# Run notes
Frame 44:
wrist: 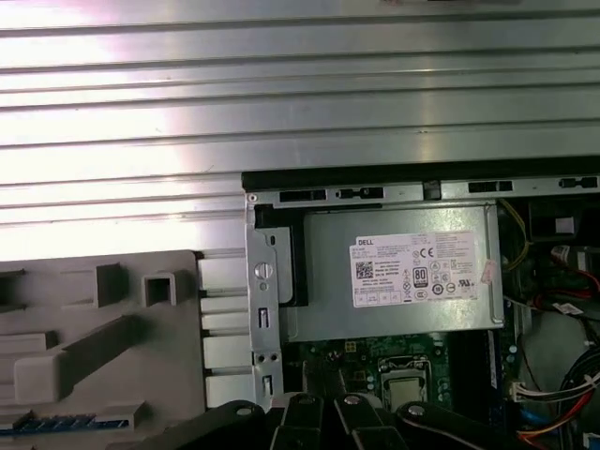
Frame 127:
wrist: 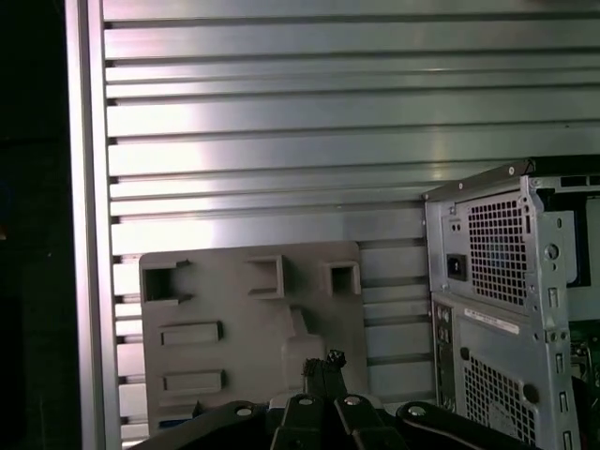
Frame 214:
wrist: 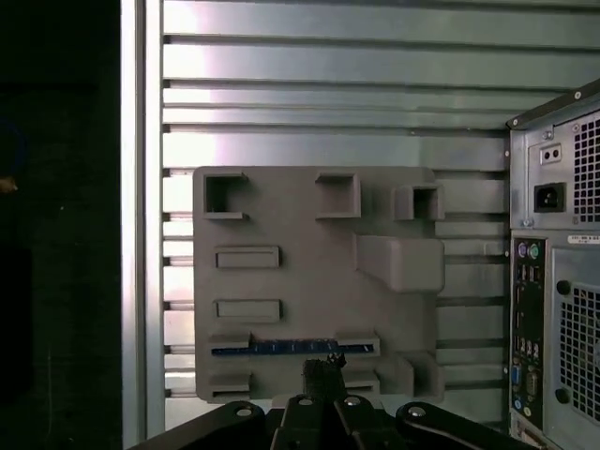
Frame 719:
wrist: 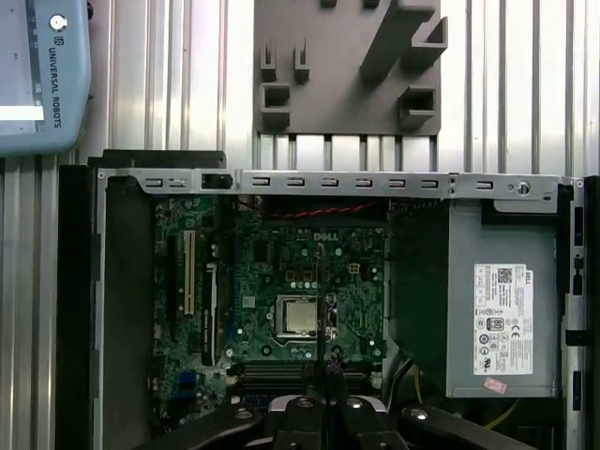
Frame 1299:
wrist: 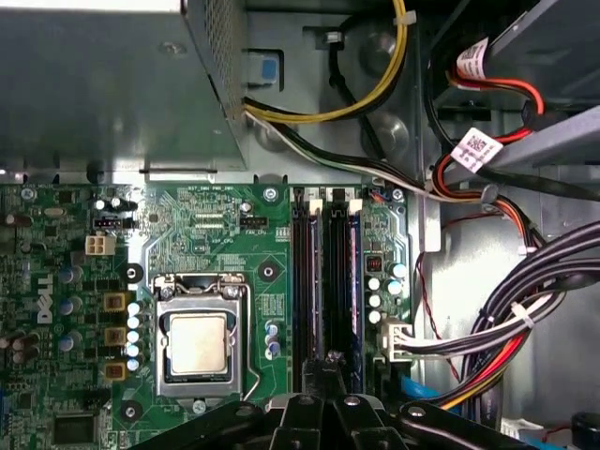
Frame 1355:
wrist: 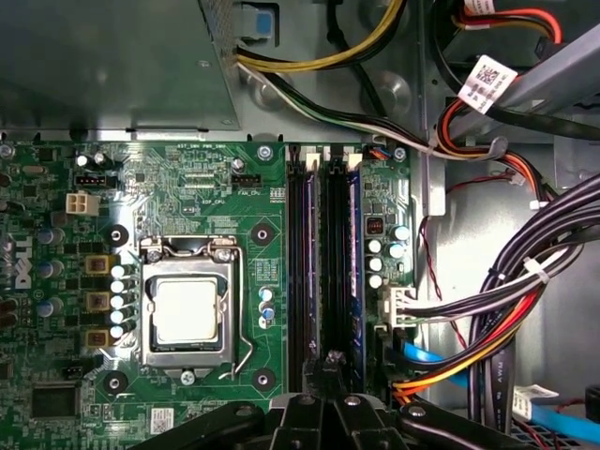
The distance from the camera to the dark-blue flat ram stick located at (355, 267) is 175 mm.
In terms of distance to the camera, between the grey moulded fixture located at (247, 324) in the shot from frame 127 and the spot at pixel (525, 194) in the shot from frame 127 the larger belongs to the grey moulded fixture located at (247, 324) in the shot from frame 127.
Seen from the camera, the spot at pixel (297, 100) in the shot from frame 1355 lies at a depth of 191 mm.
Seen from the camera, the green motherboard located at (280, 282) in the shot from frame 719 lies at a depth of 395 mm.
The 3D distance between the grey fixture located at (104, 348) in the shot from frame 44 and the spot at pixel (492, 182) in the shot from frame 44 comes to 314 mm.
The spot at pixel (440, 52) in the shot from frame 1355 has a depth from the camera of 145 mm.
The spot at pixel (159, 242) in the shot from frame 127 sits 370 mm from the camera.
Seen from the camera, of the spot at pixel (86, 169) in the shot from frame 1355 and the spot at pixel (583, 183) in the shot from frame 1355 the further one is the spot at pixel (86, 169) in the shot from frame 1355.
